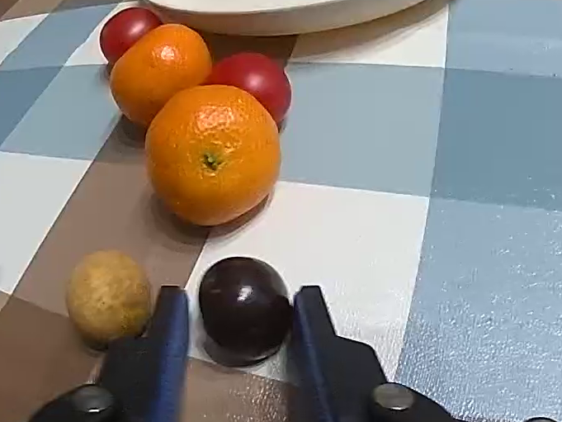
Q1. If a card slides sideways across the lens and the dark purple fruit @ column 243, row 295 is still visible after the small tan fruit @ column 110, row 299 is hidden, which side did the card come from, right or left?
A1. left

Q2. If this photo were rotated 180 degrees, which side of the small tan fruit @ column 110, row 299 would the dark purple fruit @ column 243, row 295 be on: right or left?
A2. left

